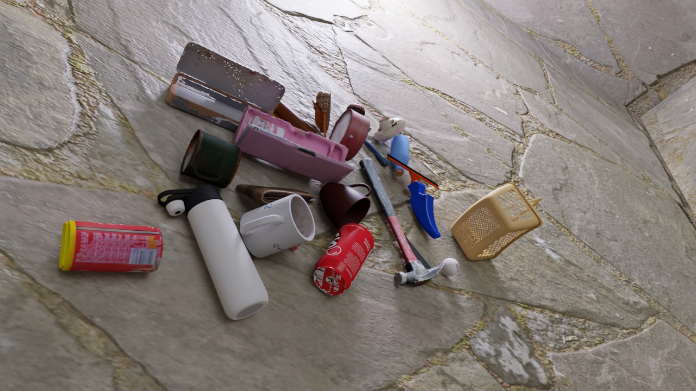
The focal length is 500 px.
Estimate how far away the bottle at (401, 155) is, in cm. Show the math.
Edges: (399, 134), (399, 176)
True size ≈ 10.6 cm
Apparent size = 176 - 134 = 42 px
Distance from the camera = focal length * true size / apparent size = 500 * 10.6 / 42 = 126.2 cm
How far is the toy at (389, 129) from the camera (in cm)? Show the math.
Edges: (373, 138), (405, 121)
True size ≈ 9.2 cm
Apparent size = sqrt((405 - 373)^2 + (138 - 121)^2) = 36 px
Distance from the camera = focal length * true size / apparent size = 500 * 9.2 / 36 = 127.8 cm
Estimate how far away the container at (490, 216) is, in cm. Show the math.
Edges: (463, 252), (540, 198)
True size ≈ 22.9 cm
Apparent size = sqrt((540 - 463)^2 + (252 - 198)^2) = 94 px
Distance from the camera = focal length * true size / apparent size = 500 * 22.9 / 94 = 121.8 cm
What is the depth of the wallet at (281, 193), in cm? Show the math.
Edges: (236, 190), (316, 198)
True size ≈ 14.9 cm
Apparent size = sqrt((316 - 236)^2 + (198 - 190)^2) = 80 px
Distance from the camera = focal length * true size / apparent size = 500 * 14.9 / 80 = 93.1 cm
